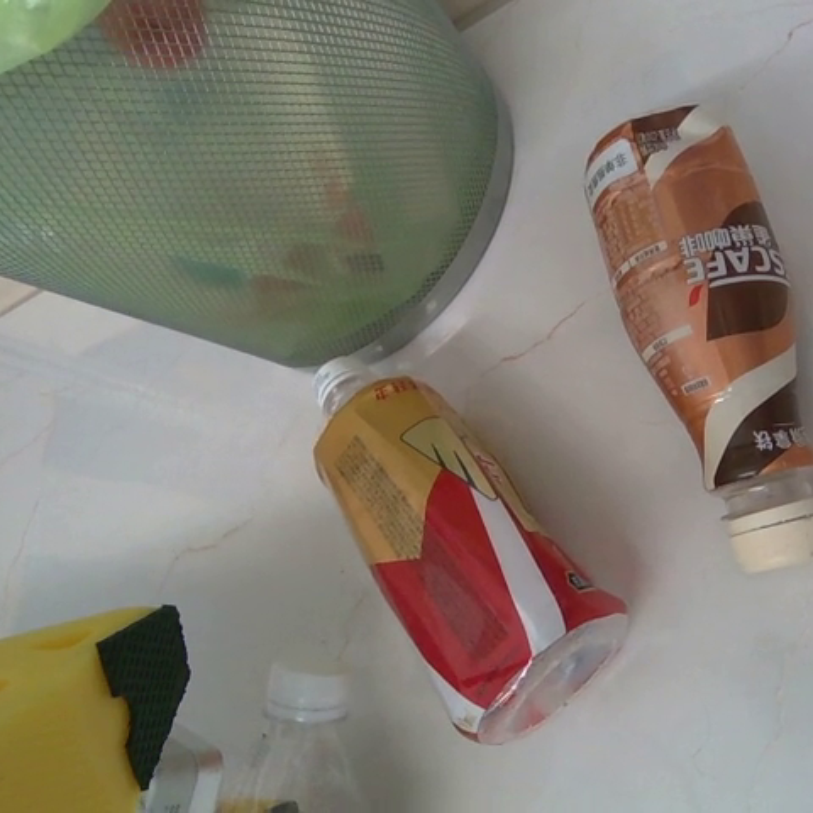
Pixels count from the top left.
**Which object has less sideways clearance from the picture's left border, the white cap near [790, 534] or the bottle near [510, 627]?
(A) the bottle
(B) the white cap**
(A)

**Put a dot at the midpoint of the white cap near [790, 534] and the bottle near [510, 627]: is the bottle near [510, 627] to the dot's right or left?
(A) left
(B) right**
(A)

